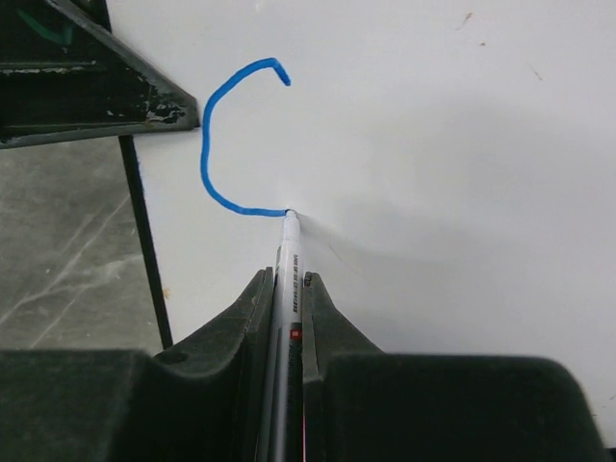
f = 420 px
Prompt: Give me the difference in range between the surface at (605,243) and the surface at (256,133), the first being farther.
Response: approx. 39 millimetres

Prompt: Give me the difference in range between the surface at (423,162) and the surface at (292,264), the first being farther.
Response: approx. 47 millimetres

Prompt: Give me the difference in range between the surface at (131,31) and the surface at (577,414), the first being farther.
Response: approx. 126 millimetres

Prompt: Checking: how far is the surface at (583,133) from my camera right now?
Response: approx. 192 millimetres

